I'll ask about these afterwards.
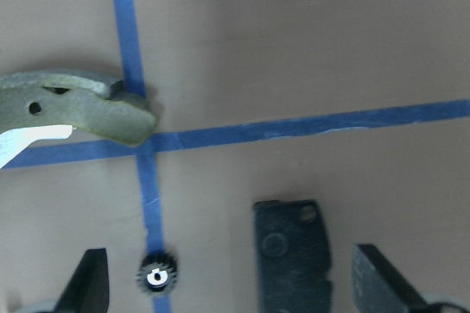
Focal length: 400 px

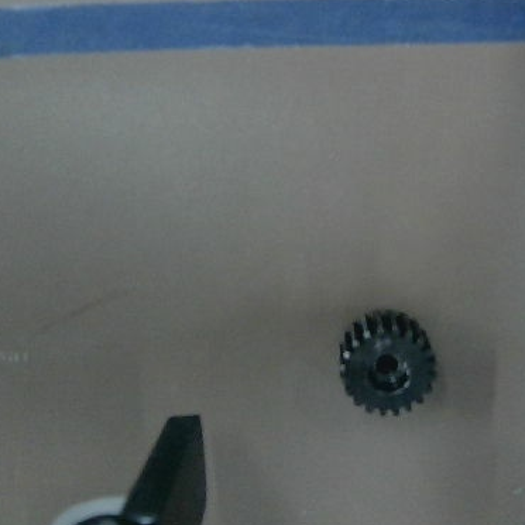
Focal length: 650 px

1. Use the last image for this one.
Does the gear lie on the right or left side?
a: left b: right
b: right
